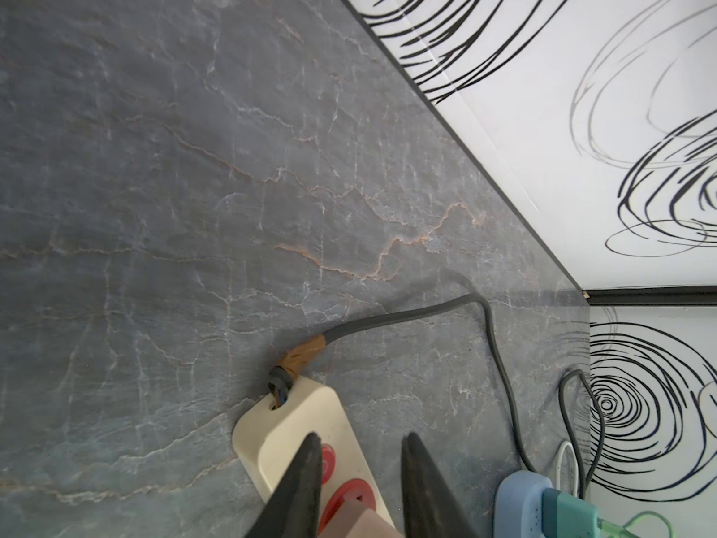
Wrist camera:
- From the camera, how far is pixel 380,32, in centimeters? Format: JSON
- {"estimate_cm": 27.3}
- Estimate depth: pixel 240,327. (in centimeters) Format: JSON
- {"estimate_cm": 15.1}
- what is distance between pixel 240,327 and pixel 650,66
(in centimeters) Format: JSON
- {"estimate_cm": 38.2}
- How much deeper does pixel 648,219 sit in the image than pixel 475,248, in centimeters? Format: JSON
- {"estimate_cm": 10.8}
